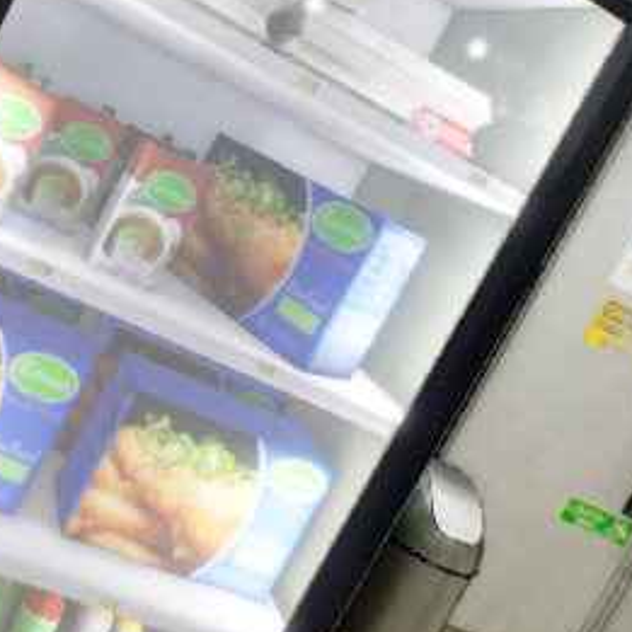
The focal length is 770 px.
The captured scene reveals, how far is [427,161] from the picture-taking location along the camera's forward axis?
4.13 ft

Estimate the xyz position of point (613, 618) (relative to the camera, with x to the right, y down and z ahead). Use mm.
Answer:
(982, 1001, 3267)

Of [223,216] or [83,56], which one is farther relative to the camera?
[83,56]

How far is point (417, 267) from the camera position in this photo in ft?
5.32

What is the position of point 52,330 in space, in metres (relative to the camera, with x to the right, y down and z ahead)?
(-0.47, 0.02, 1.33)

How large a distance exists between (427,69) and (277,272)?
456 mm

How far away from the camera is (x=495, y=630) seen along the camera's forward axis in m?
3.09

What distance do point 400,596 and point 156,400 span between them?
3.38 ft

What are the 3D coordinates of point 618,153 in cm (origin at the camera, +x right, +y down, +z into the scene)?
(91, -53, 260)

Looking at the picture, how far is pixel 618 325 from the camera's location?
283 cm

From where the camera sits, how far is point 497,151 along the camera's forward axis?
5.07ft

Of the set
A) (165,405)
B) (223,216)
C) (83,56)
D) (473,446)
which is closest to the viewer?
(165,405)

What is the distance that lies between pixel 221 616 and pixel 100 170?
2.62 ft

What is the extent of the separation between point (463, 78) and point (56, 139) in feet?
3.03

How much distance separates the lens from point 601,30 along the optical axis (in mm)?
1430

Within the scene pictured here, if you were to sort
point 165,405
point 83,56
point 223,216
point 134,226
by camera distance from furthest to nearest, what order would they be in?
point 83,56, point 223,216, point 165,405, point 134,226

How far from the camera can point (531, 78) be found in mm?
1539

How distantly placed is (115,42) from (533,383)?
71.2 inches

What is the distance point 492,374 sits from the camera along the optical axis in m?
2.71

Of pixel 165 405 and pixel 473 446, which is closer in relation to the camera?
pixel 165 405

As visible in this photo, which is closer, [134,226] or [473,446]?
[134,226]

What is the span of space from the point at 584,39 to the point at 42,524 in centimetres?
129

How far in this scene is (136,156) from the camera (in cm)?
125
